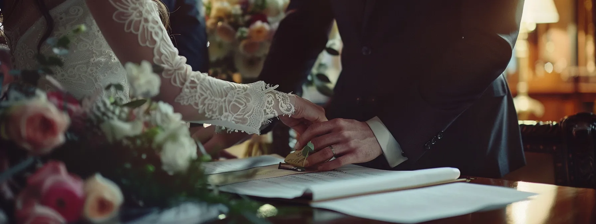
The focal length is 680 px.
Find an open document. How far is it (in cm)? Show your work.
Pixel: (341, 183)
Edges: (221, 190), (459, 175)
Size in the image = sqrt((459 - 221)**2 + (190 - 175)**2) = 238 px
Physical size ~ 33.8 cm
Distance from the camera = focal length * physical size / size in the image = 680 * 33.8 / 238 = 96.6 cm
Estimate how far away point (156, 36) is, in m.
1.010
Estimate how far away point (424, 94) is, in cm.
125.7
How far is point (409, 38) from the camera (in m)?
1.353
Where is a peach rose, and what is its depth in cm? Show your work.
Pixel: (37, 126)
Edges: (6, 122), (66, 129)
Size in the image = sqrt((66 - 6)**2 + (129 - 122)**2) = 60 px
Physical size ~ 6.0 cm
Distance from the camera = focal length * physical size / size in the image = 680 * 6.0 / 60 = 68.0 cm
